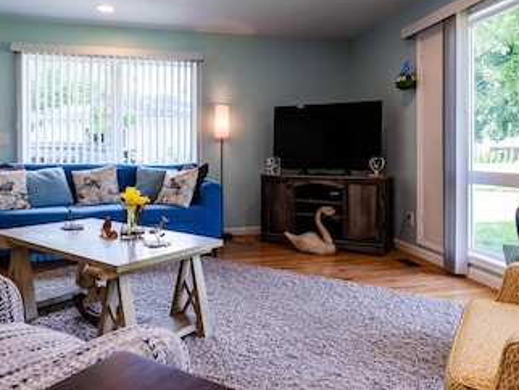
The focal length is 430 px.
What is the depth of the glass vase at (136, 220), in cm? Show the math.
Opposite edges: (135, 206), (135, 237)
True size ≈ 17.3 cm
Size in the image = 237 - 206 = 31 px
Distance = focal length × true size / size in the image = 430 × 17.3 / 31 = 240.0 cm
